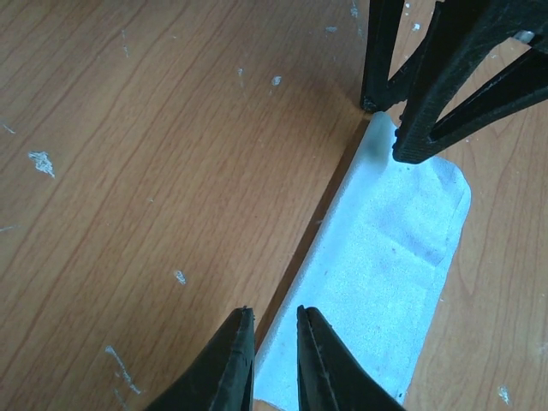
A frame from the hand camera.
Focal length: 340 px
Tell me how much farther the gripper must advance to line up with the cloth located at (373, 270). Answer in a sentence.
In the gripper's forward direction, the gap from the tips to the cloth located at (373, 270) measures 5.5 centimeters.
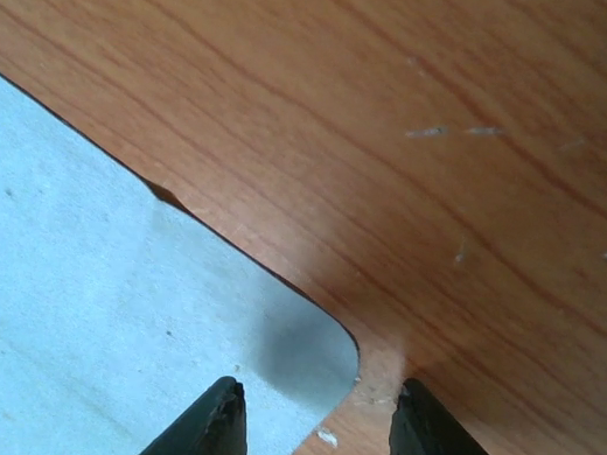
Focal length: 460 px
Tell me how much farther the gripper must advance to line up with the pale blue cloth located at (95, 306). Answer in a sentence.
In the gripper's forward direction, the gap from the tips to the pale blue cloth located at (95, 306) measures 2.1 centimeters.
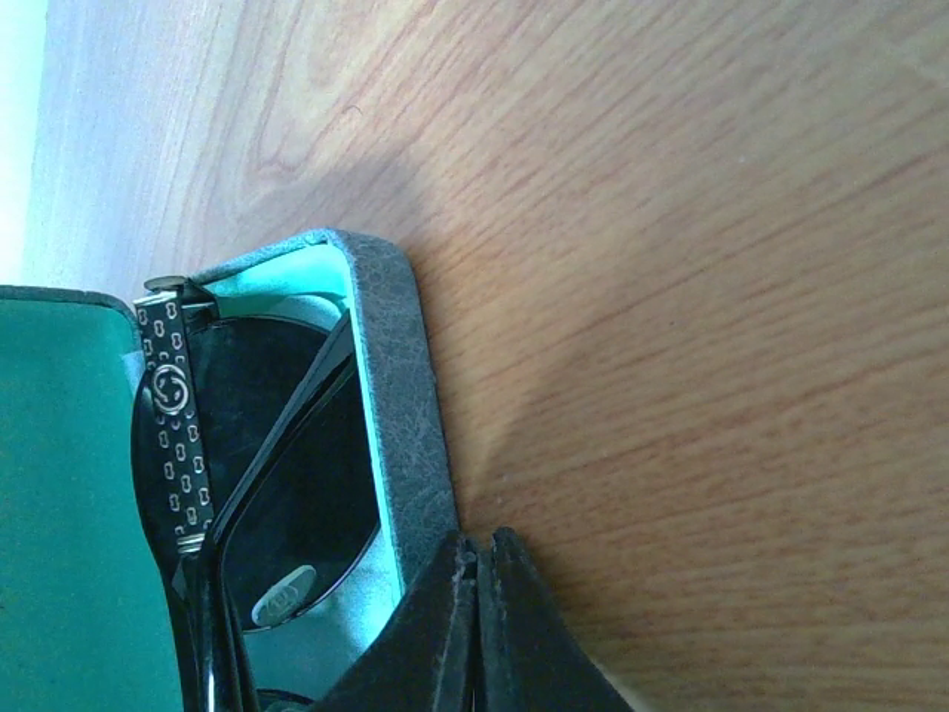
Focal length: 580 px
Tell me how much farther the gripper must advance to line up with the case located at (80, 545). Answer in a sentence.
In the gripper's forward direction, the gap from the tips to the case located at (80, 545) measures 1.0 centimeters.
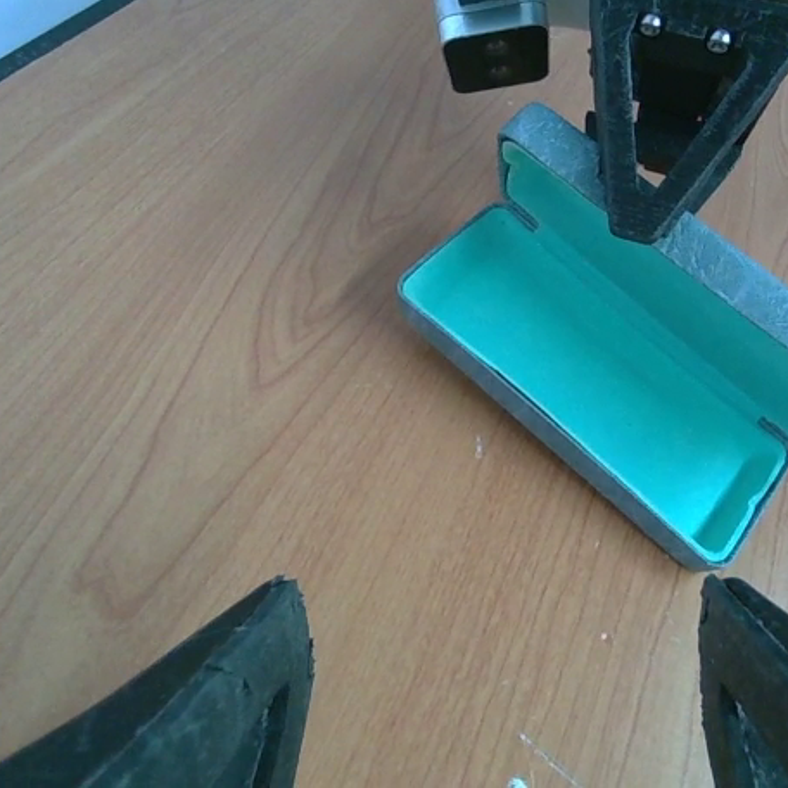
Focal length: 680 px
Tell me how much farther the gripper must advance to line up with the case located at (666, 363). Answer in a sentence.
In the gripper's forward direction, the gap from the tips to the case located at (666, 363) measures 18.3 centimeters.
